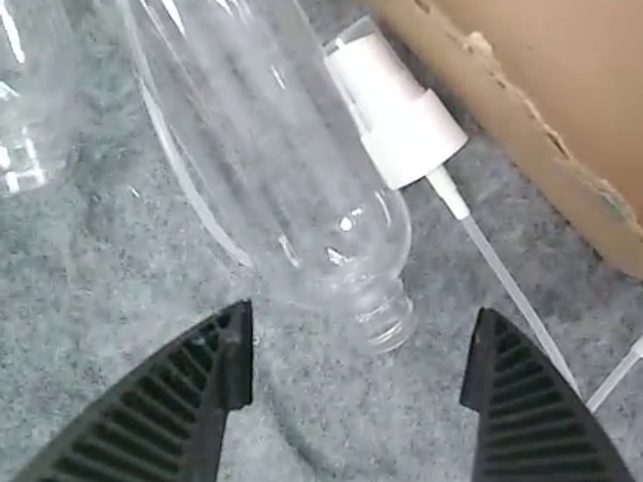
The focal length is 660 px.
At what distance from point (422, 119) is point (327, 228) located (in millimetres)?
43

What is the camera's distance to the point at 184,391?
0.354ft

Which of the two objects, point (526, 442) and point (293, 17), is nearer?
point (526, 442)

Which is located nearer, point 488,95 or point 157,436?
point 157,436

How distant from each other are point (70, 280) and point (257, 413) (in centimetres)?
6.8

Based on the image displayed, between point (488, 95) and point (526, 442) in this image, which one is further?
point (488, 95)

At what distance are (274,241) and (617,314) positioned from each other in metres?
0.109

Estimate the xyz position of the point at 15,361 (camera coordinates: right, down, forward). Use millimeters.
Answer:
(-88, 35, 195)

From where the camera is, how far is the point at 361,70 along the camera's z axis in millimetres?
181

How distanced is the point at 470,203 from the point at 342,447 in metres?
0.085

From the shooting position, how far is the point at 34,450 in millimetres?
200

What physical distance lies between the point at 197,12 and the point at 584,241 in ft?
0.436

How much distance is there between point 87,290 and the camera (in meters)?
0.193

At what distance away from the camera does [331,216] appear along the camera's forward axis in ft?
0.642

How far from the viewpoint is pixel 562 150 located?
0.154 metres

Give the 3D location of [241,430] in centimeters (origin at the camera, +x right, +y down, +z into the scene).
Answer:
(-2.4, 5.8, 20.5)

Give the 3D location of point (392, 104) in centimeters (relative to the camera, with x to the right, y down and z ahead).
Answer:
(1.9, -3.7, 17.9)

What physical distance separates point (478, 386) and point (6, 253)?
139mm

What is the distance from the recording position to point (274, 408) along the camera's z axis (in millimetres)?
204

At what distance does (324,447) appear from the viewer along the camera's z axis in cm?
20.8

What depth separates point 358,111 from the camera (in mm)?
184
